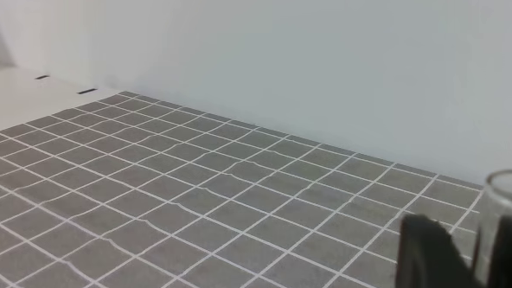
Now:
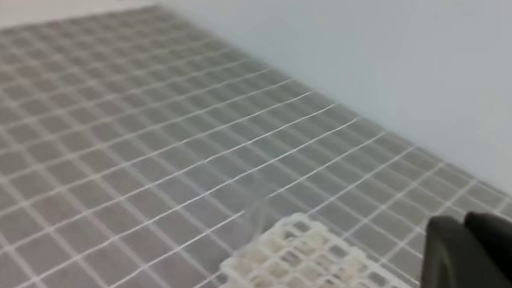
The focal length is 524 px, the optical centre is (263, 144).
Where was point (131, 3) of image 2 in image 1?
[93, 96]
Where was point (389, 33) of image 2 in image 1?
[453, 44]
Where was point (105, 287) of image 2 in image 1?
out of view
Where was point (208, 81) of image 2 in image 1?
[207, 170]
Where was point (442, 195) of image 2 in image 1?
out of view
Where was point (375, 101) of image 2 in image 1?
[452, 147]
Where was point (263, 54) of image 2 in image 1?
[272, 119]
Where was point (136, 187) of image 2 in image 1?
out of view
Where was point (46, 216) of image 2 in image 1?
out of view
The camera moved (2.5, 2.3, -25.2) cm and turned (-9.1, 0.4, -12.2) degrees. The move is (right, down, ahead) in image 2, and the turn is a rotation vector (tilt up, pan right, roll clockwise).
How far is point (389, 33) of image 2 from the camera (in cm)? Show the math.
In image 1: (453, 44)
Lens distortion: small
With the camera's turn undone = (453, 44) rotated by (9.1, -0.4, 12.2) degrees = (482, 0)
Shift in x = 482 − 389 = 93 px
Pixels from centre = 482 − 263 = 219 px
Depth = (focal length × move right − pixels from centre × move ahead) / shift = (524 × 2.5 − 219 × (-25.2)) / 93 = (1310 − (-5518.8)) / 93 = 6828.8 / 93 = 73.4 cm
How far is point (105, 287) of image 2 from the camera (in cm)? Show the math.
In image 1: out of view, so can't triangulate
Depth by eye ≈ 44.9 cm
